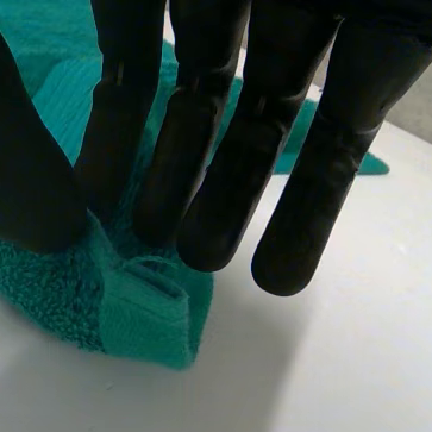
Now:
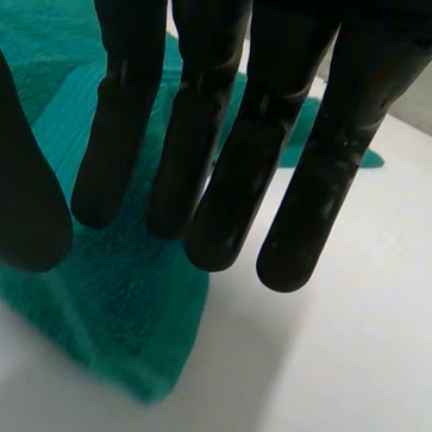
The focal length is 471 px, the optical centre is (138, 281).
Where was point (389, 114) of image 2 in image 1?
[389, 122]
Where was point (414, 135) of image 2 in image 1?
[416, 143]
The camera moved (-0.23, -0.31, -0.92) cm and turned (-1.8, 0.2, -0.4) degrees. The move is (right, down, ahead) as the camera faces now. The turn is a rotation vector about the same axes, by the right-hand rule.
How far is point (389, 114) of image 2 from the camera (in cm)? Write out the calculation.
Match in image 1: (389, 122)
Lens distortion: small
Corrected for the turn = (389, 122) rotated by (1.8, -0.2, 0.4) degrees = (391, 107)
Shift in y = 107 - 114 = -7 px, too small to triangulate
Estimated depth ≈ 56.3 cm
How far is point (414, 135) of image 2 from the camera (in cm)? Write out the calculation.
Match in image 1: (416, 143)
Lens distortion: small
Corrected for the turn = (416, 143) rotated by (1.8, -0.2, 0.4) degrees = (417, 129)
Shift in y = 129 - 135 = -6 px, too small to triangulate
Estimated depth ≈ 51.7 cm
